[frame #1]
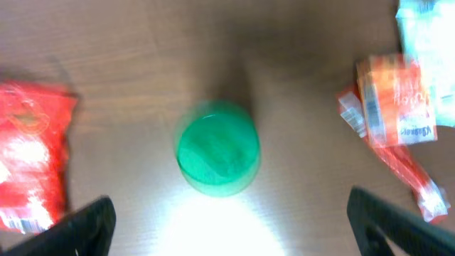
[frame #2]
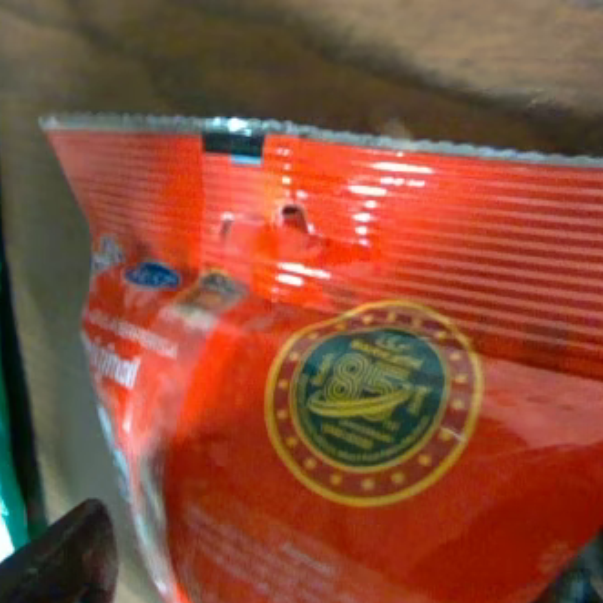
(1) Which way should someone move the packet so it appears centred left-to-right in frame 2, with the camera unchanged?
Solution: Left.
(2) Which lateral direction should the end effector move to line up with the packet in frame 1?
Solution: Right.
